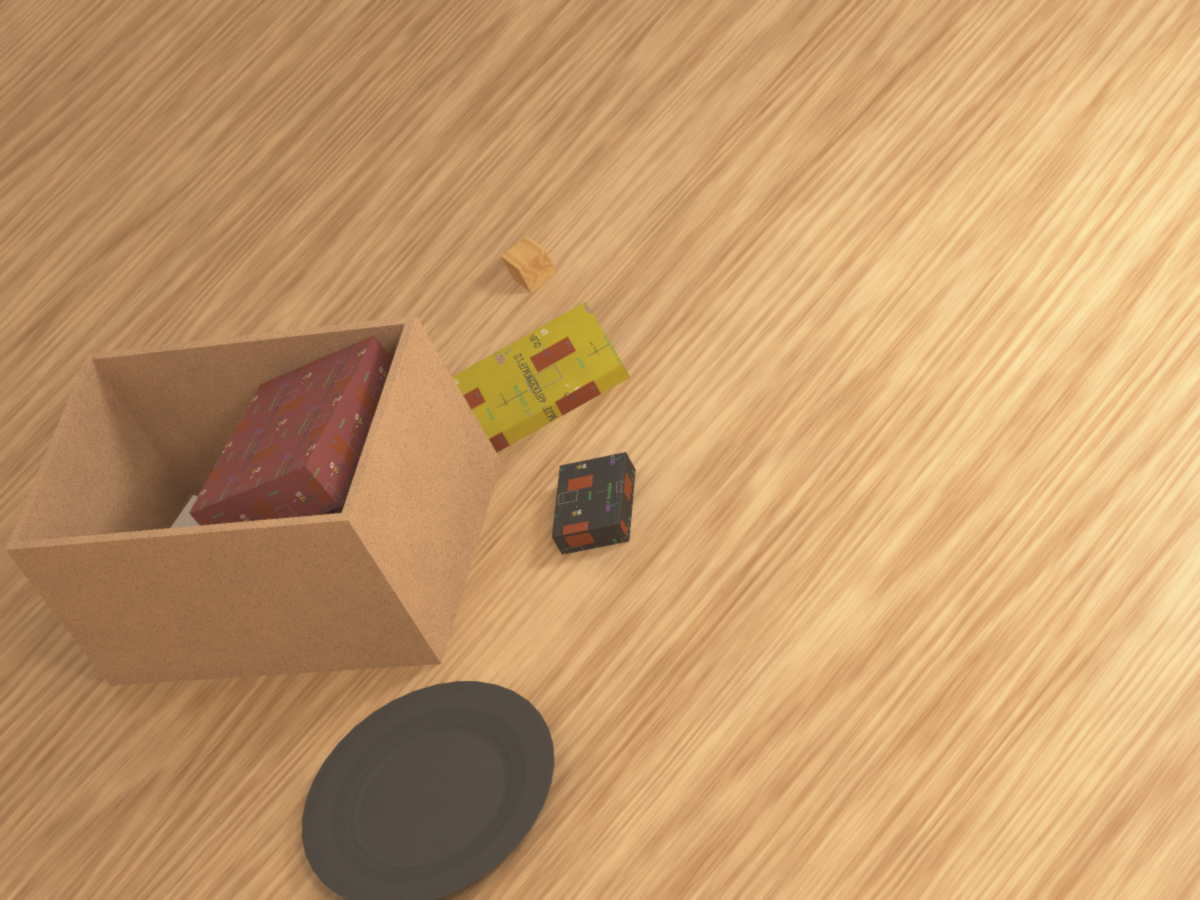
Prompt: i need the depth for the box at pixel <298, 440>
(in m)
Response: 3.02 m

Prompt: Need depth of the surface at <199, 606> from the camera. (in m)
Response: 3.09 m

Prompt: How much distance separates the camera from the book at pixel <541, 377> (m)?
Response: 3.27 m

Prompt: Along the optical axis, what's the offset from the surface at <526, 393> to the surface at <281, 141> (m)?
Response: 0.49 m

